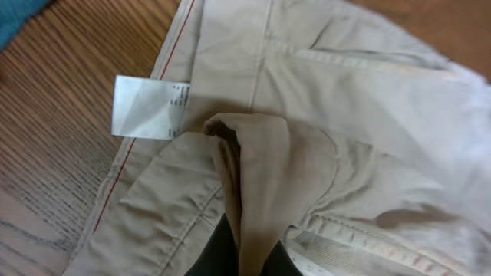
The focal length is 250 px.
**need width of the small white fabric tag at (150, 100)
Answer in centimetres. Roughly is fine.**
4 cm

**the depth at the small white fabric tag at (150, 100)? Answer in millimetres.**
153 mm

